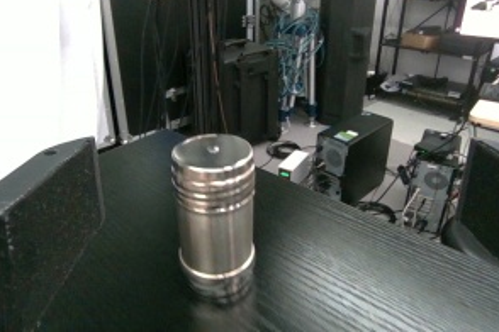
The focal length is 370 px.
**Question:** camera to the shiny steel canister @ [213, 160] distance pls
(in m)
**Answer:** 0.175

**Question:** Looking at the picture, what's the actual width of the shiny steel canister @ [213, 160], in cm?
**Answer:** 3.6

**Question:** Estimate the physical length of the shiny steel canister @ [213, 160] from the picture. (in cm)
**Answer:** 8.6

